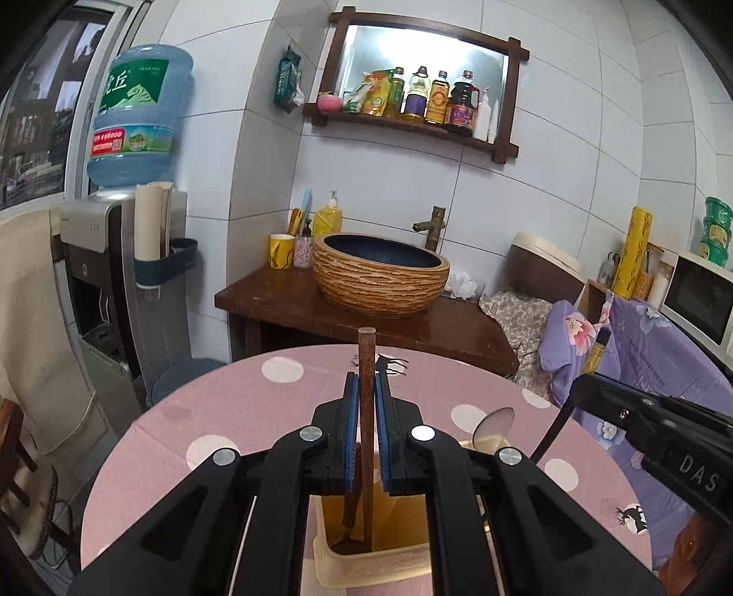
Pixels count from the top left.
- additional distance the spot at 427,329 beyond the metal spoon located at 494,424: 20 in
- estimated depth of the spot at 341,277: 25 in
- depth at the brown wooden-handled utensil located at 367,362: 5 in
- farther from camera (the spot at 482,359 vs the spot at 431,452): The spot at 482,359
- Euclidean the metal spoon located at 494,424–the spot at 341,277: 20 in
- the spot at 172,454 camera distance: 10 in
